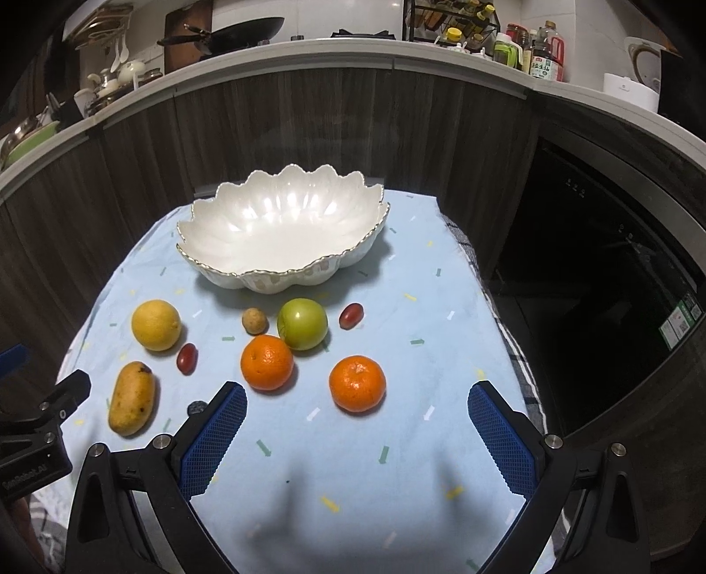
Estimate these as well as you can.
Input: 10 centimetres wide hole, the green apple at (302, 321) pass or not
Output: Yes.
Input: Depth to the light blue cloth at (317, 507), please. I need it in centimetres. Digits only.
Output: 15.4
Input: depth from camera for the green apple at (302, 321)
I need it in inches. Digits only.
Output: 9.0
